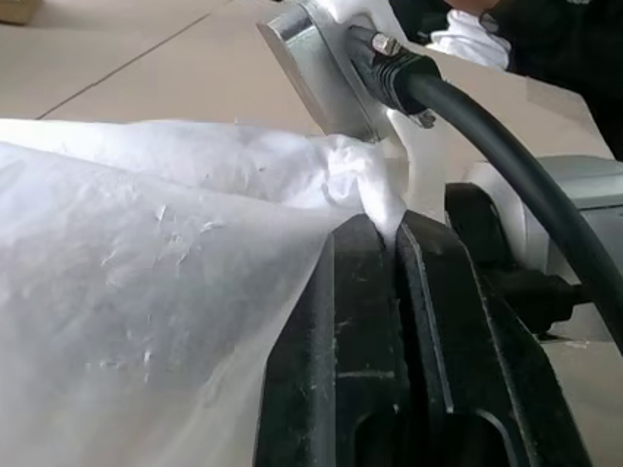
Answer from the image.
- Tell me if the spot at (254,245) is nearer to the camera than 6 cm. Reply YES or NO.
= NO.
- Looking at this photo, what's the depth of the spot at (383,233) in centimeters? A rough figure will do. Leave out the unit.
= 9
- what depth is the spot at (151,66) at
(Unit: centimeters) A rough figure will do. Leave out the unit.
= 43
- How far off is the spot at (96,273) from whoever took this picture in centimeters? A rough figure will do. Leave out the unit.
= 9
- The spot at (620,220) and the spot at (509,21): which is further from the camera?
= spot at (509,21)
